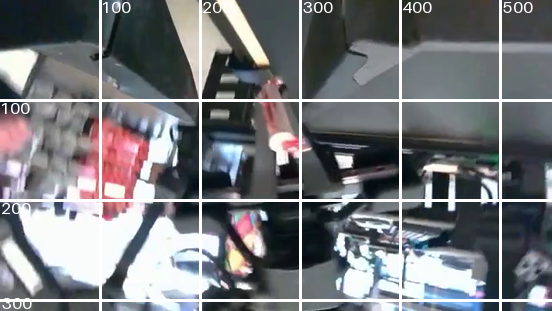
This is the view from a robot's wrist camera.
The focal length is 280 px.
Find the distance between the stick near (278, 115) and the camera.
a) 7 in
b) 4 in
a
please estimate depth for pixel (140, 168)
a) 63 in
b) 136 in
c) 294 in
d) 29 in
b
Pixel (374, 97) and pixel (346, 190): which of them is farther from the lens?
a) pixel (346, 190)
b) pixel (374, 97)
b
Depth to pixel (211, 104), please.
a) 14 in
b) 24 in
b
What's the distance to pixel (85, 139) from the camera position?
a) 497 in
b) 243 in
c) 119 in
c
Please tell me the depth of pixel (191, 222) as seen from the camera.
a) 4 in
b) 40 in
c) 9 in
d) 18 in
c
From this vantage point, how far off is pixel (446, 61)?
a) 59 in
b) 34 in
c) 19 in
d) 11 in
d
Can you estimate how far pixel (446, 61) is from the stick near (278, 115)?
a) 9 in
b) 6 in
a
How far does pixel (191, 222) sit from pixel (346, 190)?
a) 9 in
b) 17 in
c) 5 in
c
